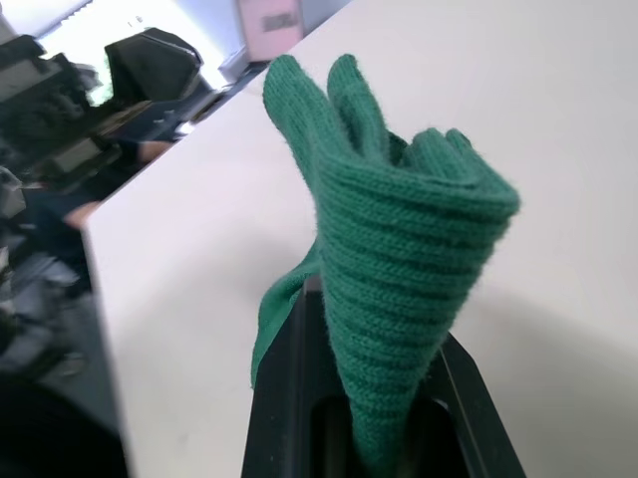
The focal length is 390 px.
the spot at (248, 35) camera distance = 107.6 centimeters.
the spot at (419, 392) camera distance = 6.0 centimeters.
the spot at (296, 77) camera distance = 6.9 centimeters.
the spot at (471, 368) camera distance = 6.7 centimeters.
